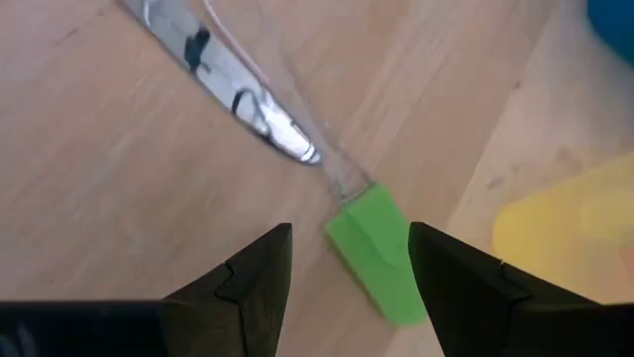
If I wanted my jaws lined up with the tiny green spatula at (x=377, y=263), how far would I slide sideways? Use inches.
0.6 inches right
